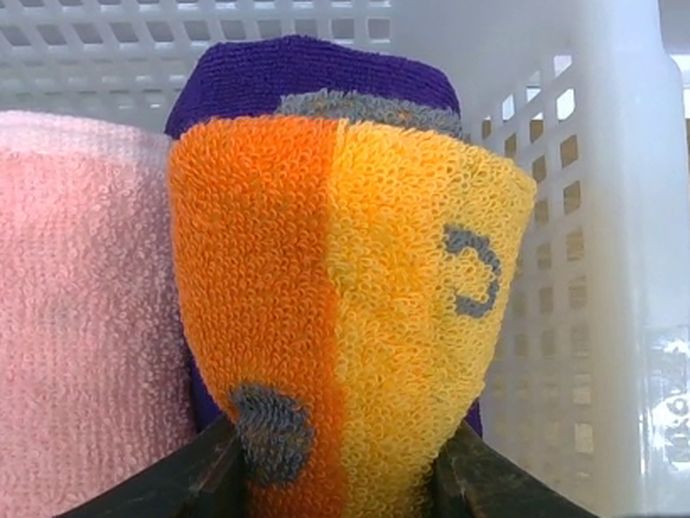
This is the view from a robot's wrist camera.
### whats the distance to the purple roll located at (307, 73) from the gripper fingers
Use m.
0.078m

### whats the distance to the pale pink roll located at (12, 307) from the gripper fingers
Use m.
0.077m

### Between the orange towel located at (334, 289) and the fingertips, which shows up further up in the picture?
the orange towel located at (334, 289)

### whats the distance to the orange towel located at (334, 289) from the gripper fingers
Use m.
0.061m

